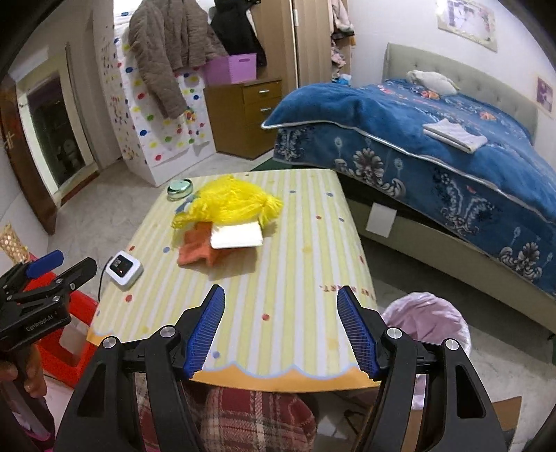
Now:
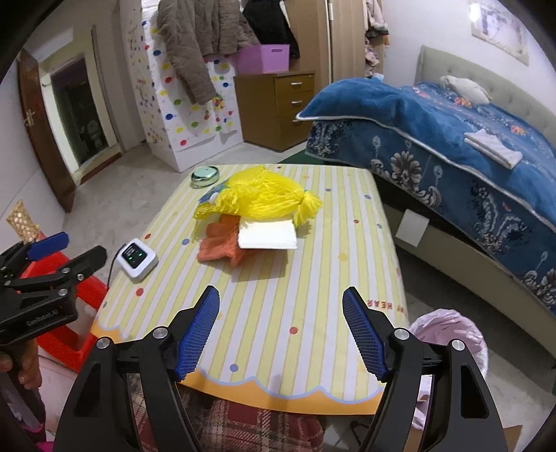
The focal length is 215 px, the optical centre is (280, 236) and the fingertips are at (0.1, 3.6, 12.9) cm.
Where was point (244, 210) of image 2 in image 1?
[215, 216]
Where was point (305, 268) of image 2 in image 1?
[273, 263]
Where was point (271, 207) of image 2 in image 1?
[238, 211]
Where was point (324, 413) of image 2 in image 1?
[302, 391]
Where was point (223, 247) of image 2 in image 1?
[199, 250]
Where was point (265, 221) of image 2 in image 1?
[234, 224]
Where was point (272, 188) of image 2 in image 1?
[239, 194]
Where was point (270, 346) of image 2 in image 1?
[246, 332]
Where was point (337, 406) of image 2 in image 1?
[312, 383]
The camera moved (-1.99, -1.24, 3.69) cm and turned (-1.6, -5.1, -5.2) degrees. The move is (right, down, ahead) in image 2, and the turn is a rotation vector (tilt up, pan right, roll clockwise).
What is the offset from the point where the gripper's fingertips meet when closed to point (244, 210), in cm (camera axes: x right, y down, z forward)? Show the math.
Same point in image 1: (215, 216)
Lens distortion: small
Without the rotation = (215, 216) rotated by (1.6, 5.1, 5.2) degrees = (237, 206)
Disparity in x = 237 - 244 = -7 px, too small to triangulate
Estimated depth ≈ 29.4 cm
Right of the camera = (x - centre x) * depth / focal length = (244 - 280) * 29.4 / 215 = -4.9 cm
Down from the camera = (y - centre y) * depth / focal length = (210 - 236) * 29.4 / 215 = -3.6 cm
From the fingertips = (right, down, depth) - fingertips = (-4.9, -3.6, 29.4) - (0.1, 3.6, 12.9) = (-5.0, -7.2, 16.5) cm
Between the fingers? no
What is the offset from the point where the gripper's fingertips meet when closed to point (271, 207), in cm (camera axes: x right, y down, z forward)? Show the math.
Same point in image 1: (238, 211)
Lens distortion: too large to triangulate
Estimated depth ≈ 29.7 cm
Right of the camera = (x - centre x) * depth / focal length = (271 - 280) * 29.7 / 215 = -1.2 cm
Down from the camera = (y - centre y) * depth / focal length = (207 - 236) * 29.7 / 215 = -4.0 cm
From the fingertips = (right, down, depth) - fingertips = (-1.2, -4.0, 29.7) - (0.1, 3.6, 12.9) = (-1.3, -7.6, 16.8) cm
Between the fingers? no
